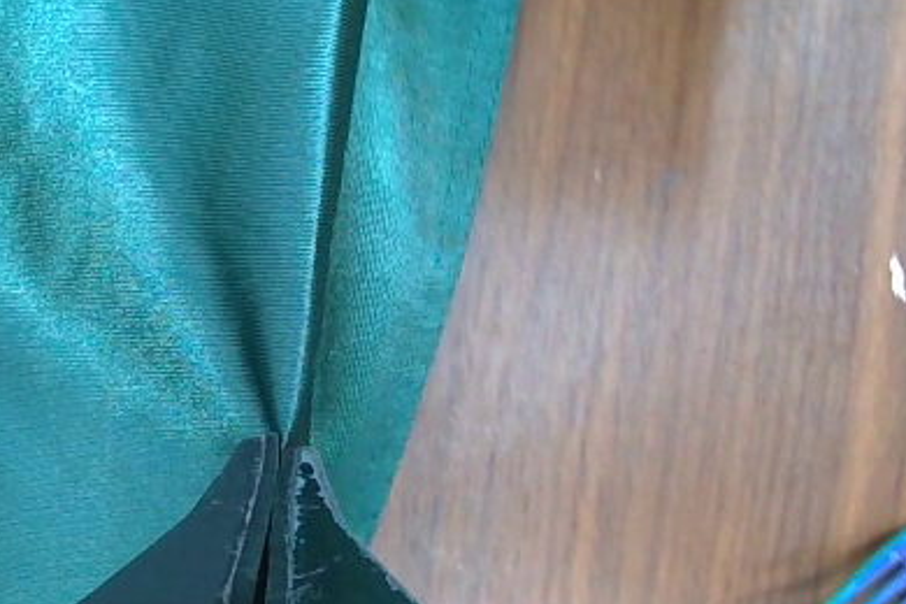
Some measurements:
Operator: To set a sponge in the same half of the image as the part of the cloth at x=33, y=98, should the robot put it in the left or right half?
Robot: left
Operator: Of the two upright gridlines in a rule-of-thirds overlay, which one, right or left, is more distant from the cloth at x=33, y=98?
Robot: right
